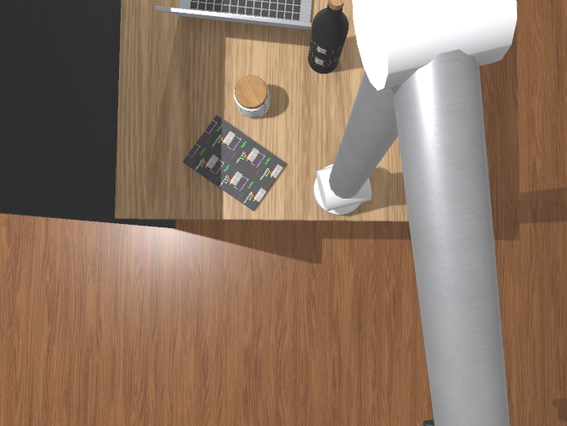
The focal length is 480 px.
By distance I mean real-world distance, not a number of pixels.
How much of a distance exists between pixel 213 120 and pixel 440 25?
86.9cm

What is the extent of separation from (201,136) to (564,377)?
1625 mm

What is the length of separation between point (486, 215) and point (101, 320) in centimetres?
166.3

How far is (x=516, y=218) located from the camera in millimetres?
1803

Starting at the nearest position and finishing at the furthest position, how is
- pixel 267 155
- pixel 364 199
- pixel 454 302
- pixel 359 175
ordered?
pixel 454 302 < pixel 359 175 < pixel 364 199 < pixel 267 155

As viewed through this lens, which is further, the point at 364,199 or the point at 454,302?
the point at 364,199

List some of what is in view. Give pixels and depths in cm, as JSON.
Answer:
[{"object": "book", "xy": [234, 162], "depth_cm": 115.6}, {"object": "bottle", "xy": [327, 37], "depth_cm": 97.9}, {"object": "jar", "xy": [251, 96], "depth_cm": 107.8}]

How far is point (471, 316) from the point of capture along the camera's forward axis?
15.89 inches

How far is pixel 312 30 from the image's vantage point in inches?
39.57

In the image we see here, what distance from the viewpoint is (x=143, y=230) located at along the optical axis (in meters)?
1.801

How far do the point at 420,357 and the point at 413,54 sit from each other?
1623mm

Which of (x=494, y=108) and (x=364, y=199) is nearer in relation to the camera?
(x=364, y=199)

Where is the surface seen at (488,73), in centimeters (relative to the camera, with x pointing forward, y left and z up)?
(183.2, -80.0, 54.3)

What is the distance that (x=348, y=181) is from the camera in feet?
2.816

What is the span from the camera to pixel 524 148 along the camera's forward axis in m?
1.817

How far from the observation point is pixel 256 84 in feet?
3.540

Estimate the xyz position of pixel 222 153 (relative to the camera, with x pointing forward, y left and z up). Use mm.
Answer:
(1157, 145, 142)

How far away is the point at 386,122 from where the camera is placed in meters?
0.532
